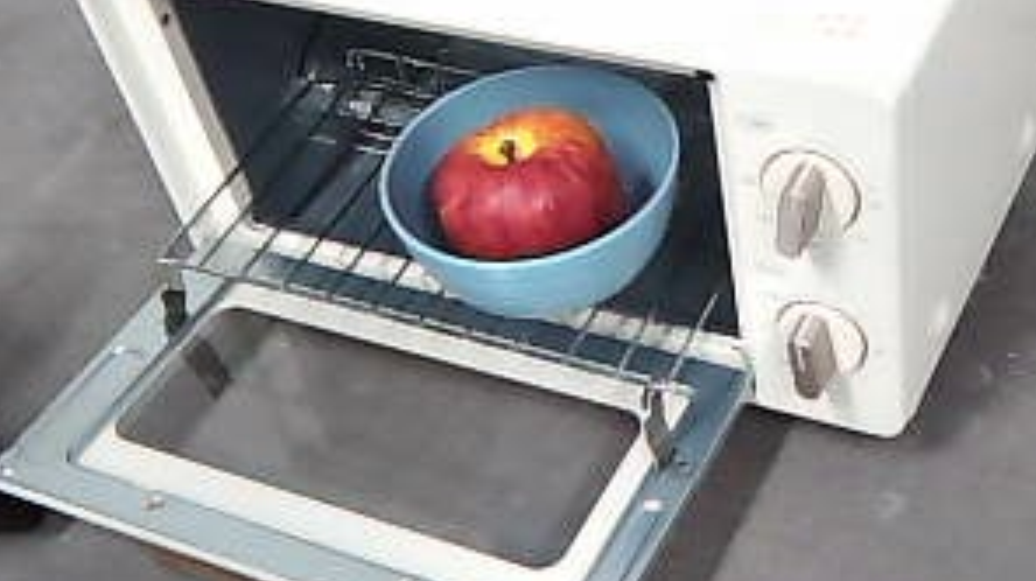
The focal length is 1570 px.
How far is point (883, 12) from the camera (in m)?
0.53
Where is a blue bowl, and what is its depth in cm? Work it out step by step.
Location: (537, 288)
Edge pixels: (528, 68), (528, 316)
Span in the image = 316 − 68 = 248 px
Physical span ≈ 10.3 cm
Depth = focal length × physical span ÷ span in the image = 1570 × 10.3 ÷ 248 = 65.2 cm
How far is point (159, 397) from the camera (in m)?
0.75
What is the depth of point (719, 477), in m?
0.67
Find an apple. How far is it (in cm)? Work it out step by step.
Location: (530, 183)
Edge pixels: (434, 210), (609, 160)
Span in the image = √((609 − 434)² + (210 − 160)²) = 182 px
Physical span ≈ 7.0 cm
Depth = focal length × physical span ÷ span in the image = 1570 × 7.0 ÷ 182 = 60.4 cm
